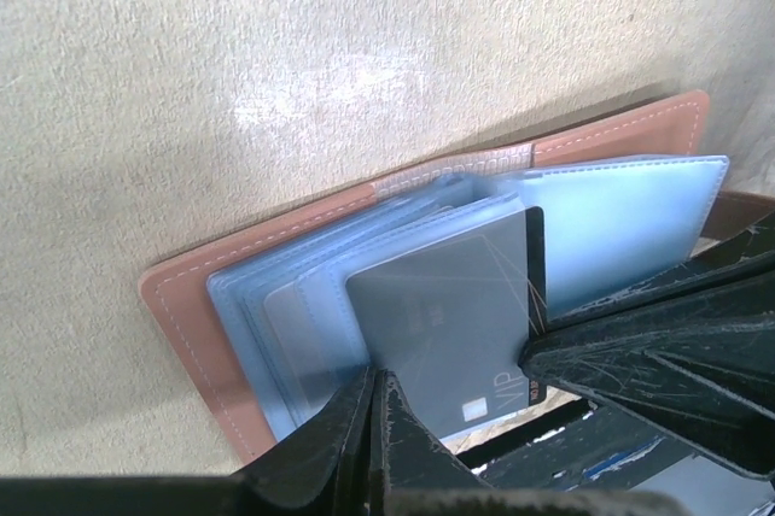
the grey credit card at [448, 302] side relative to gripper (left/right): right
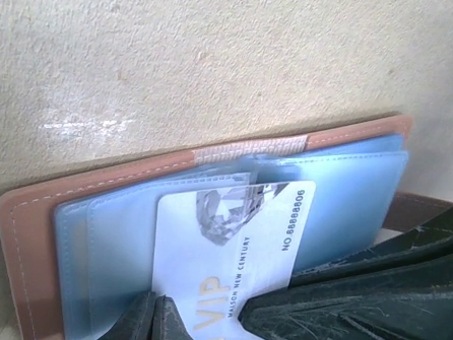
the pale credit card at [229, 228] side relative to gripper (left/right): right
